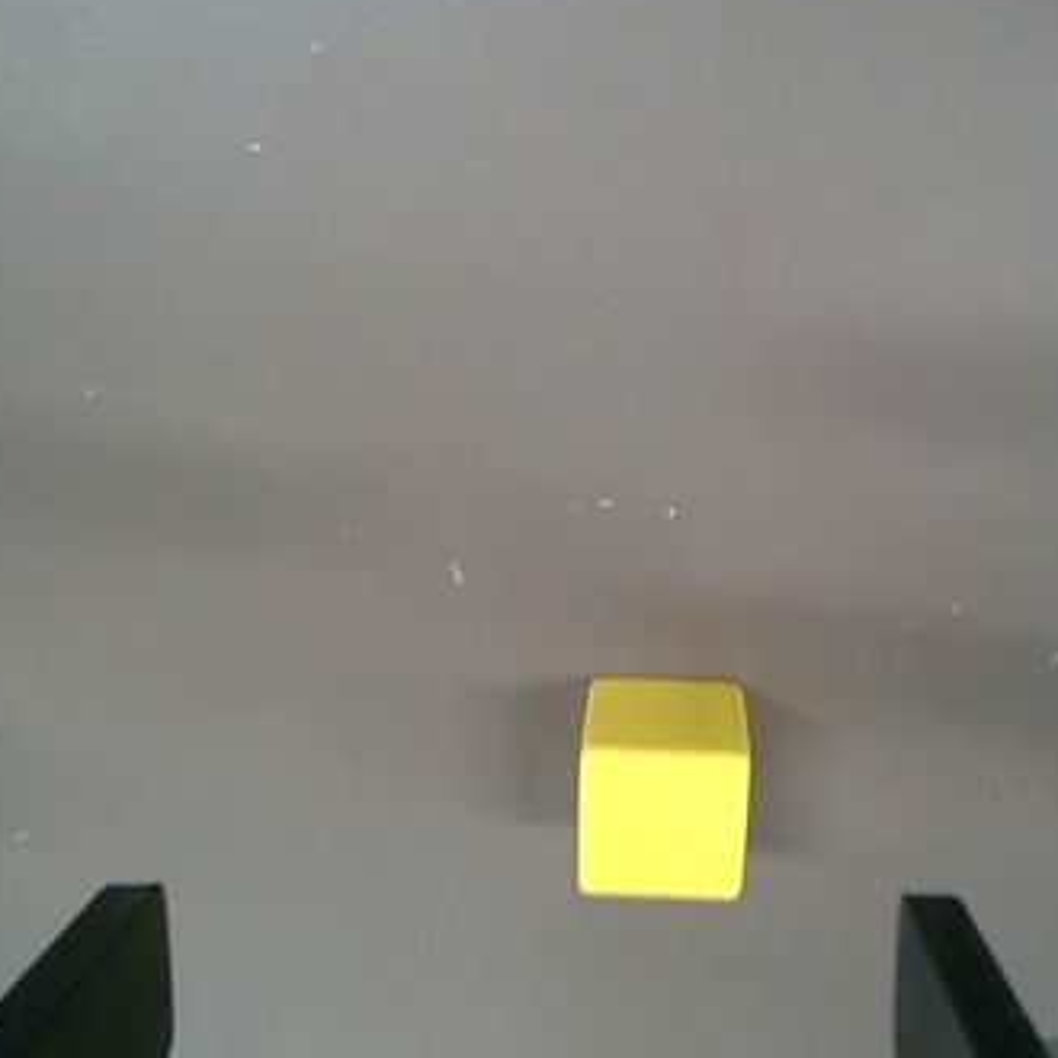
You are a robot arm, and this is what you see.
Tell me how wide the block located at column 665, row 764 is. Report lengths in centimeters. Probably around 5.0 centimeters.
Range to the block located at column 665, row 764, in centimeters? Its depth is about 36.6 centimeters.
